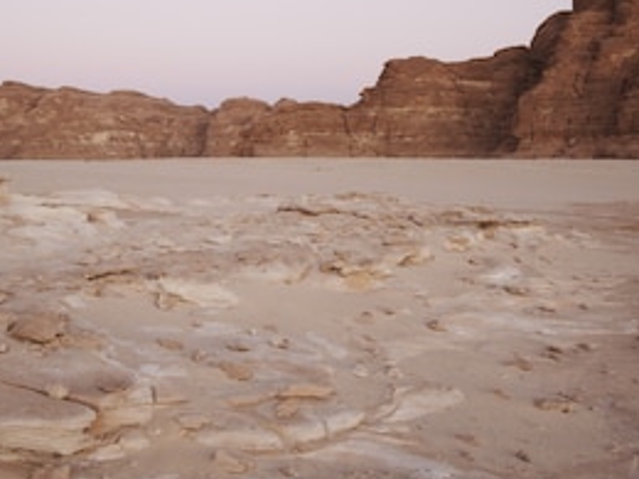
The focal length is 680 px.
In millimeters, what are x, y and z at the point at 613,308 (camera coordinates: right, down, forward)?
(1996, 448, 5023)

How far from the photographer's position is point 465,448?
2.84m

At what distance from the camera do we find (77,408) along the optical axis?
2.62 metres

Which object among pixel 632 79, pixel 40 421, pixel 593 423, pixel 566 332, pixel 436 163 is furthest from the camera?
pixel 632 79

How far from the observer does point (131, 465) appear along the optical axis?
2470 mm

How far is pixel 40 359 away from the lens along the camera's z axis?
3.03 m

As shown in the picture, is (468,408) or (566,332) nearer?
(468,408)

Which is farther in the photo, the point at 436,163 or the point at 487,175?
the point at 436,163

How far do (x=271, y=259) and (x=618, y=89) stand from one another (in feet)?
149

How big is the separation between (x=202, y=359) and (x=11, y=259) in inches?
98.8

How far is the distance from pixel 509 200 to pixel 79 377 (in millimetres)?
10426

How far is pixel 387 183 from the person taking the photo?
16.2 metres

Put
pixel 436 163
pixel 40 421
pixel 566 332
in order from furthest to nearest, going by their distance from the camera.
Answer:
pixel 436 163 → pixel 566 332 → pixel 40 421

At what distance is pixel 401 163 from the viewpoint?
2458 cm

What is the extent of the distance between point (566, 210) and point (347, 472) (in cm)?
917

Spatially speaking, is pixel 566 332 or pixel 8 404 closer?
pixel 8 404

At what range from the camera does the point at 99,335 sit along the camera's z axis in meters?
3.49

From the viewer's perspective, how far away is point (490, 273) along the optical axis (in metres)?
5.80

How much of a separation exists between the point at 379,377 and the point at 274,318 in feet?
3.14

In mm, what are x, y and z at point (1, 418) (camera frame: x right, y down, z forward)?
(-1179, 657, 2439)

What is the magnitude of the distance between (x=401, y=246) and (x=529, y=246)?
159 cm

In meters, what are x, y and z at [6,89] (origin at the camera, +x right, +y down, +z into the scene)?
(-32.30, -15.40, 65.03)

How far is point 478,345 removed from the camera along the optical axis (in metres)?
4.10
